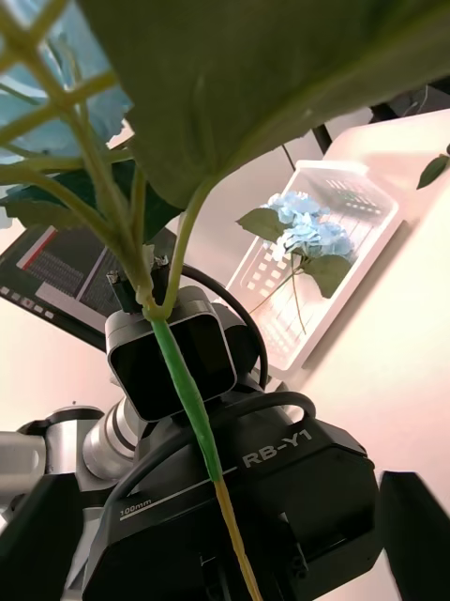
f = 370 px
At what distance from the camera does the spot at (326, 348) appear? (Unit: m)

0.625 meters

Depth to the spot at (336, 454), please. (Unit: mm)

136 millimeters

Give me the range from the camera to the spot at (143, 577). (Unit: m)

0.129 meters

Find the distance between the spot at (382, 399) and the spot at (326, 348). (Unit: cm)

15.3 centimeters

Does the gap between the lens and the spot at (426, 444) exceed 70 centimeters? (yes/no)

no

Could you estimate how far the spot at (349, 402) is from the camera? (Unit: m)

0.532 meters

